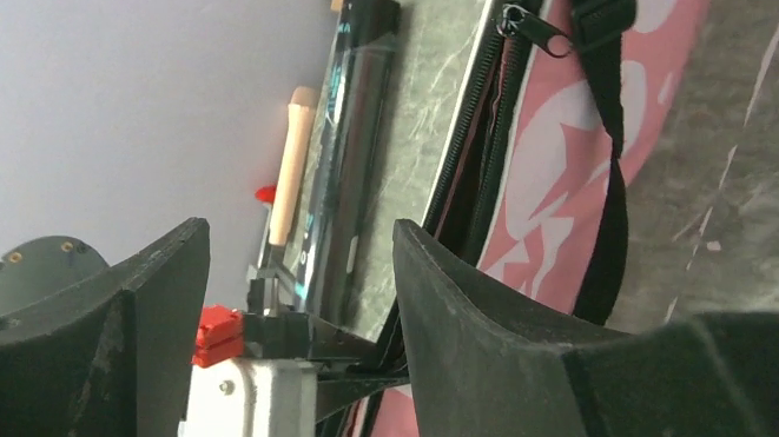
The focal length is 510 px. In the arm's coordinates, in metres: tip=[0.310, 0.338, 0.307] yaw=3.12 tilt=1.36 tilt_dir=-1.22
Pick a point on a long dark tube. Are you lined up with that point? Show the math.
Long dark tube: pixel (365, 42)
Spot straight below the gripper: (755, 263)
Error right in the image ≈ -0.285 m
Error up in the image ≈ 0.256 m
Image right, in the arm's axes = (cos(yaw), sin(yaw)) = (cos(3.12), sin(3.12)) = (-1.000, 0.022)
Image up, in the arm's axes = (-sin(yaw), cos(yaw)) = (-0.022, -1.000)
Move = error right · image right + error up · image up = -0.285 · (-1.000, 0.022) + 0.256 · (-0.022, -1.000) = (0.279, -0.262) m
Target = tip + move = (0.310, 0.338) + (0.279, -0.262) = (0.589, 0.076) m
Distance to move = √(0.279² + (-0.262)²) = 0.383 m
Lined up (within 0.02 m)? 0.383 ≥ 0.02, so no
